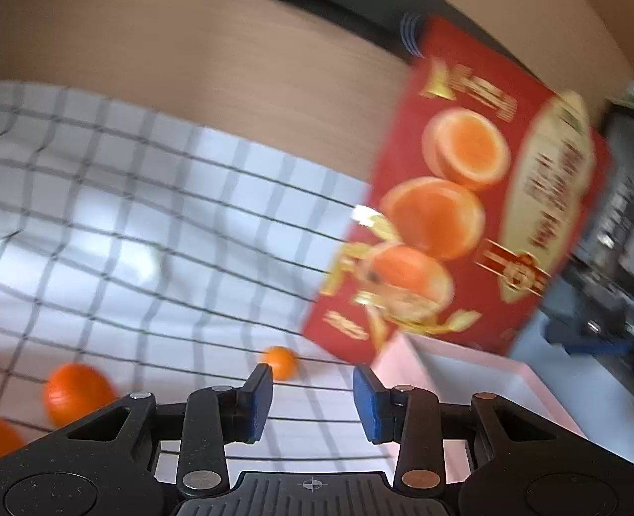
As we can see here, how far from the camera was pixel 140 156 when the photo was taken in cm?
31.2

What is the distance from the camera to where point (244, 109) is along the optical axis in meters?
0.327

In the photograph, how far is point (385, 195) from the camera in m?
0.326

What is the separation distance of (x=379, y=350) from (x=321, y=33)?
316mm

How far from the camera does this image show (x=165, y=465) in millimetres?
179

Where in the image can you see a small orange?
(278, 362)

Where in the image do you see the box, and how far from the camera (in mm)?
(468, 366), 353 mm

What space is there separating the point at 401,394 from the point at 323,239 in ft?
1.001

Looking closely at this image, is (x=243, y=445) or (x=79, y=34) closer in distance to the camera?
(x=243, y=445)

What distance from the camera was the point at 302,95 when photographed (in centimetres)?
33.6

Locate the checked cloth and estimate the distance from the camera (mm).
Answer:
(110, 231), 266 mm

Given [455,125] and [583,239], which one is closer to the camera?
[455,125]

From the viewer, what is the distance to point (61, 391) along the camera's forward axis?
0.156 m

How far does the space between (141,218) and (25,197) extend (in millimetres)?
111

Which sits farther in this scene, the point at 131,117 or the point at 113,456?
the point at 131,117

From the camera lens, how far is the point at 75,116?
0.904ft

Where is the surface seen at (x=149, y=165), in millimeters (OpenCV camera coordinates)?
(-157, -89, 318)

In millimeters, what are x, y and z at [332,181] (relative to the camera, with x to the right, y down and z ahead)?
(16, -79, 378)

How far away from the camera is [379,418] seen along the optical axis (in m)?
0.101

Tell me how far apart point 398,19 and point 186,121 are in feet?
0.755
